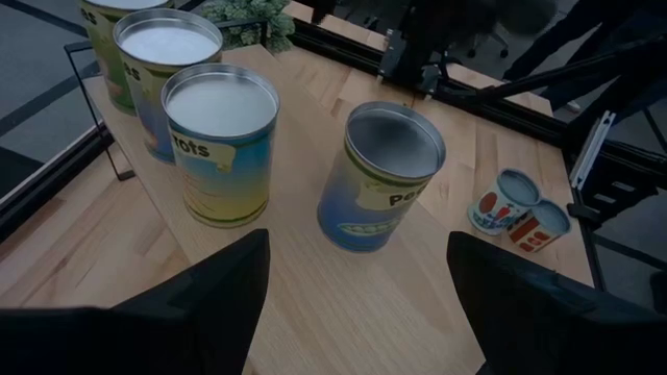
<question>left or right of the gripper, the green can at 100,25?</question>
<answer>left</answer>
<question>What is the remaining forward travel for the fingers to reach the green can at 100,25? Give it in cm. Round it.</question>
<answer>17</answer>
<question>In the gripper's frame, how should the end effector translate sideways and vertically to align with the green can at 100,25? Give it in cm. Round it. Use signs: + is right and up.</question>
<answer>(-18, 9)</answer>
